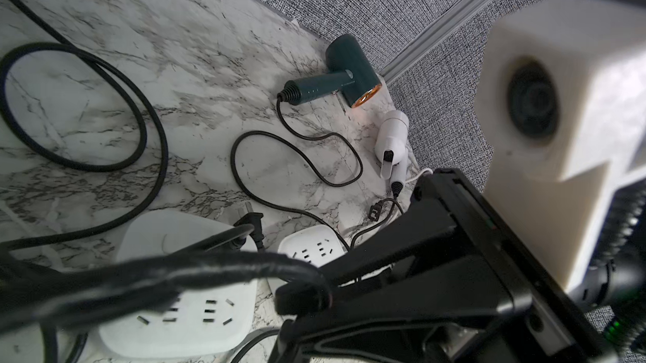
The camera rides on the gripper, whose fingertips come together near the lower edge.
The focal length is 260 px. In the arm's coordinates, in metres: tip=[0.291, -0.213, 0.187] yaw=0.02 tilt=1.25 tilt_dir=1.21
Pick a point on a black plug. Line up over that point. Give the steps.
Black plug: pixel (248, 216)
Spot straight below the gripper: (347, 357)
Gap right in the picture ≈ 0.005 m (as if seen from straight overhead; perspective puts the point's pixel left of the landing spot)
Gap up in the picture ≈ 0.122 m
Picture right, in the arm's axes = (cos(yaw), sin(yaw)) = (cos(0.02), sin(0.02)) = (1.000, 0.020)
Picture up, in the arm's axes = (-sin(yaw), cos(yaw)) = (-0.020, 1.000)
Move = gap right × picture right + gap up × picture up = 0.005 × (1.000, 0.020) + 0.122 × (-0.020, 1.000) = (0.003, 0.122) m
Target = tip + move = (0.291, -0.213) + (0.003, 0.122) = (0.294, -0.091) m
Distance to move = √(0.003² + 0.122²) = 0.122 m
Lined up before moving (within 0.02 m)? 0.122 ≥ 0.02, so no
